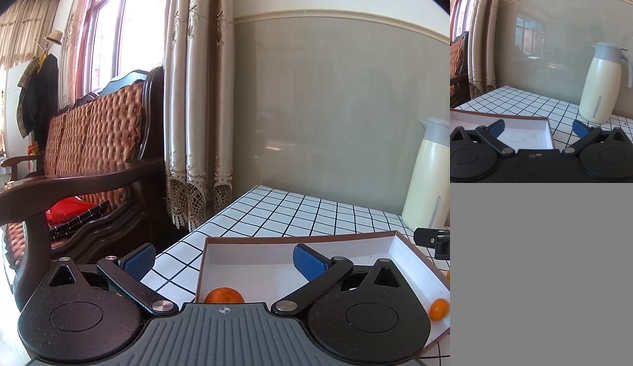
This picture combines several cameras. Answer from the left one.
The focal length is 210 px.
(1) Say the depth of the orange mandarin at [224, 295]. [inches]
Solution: ~7.5 inches
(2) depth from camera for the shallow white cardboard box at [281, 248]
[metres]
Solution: ~0.282 metres
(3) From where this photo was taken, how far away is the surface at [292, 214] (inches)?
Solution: ~17.9 inches
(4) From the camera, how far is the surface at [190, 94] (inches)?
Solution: ~20.4 inches
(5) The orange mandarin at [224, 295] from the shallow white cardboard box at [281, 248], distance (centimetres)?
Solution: ~12.4 centimetres
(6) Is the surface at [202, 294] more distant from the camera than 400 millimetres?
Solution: No
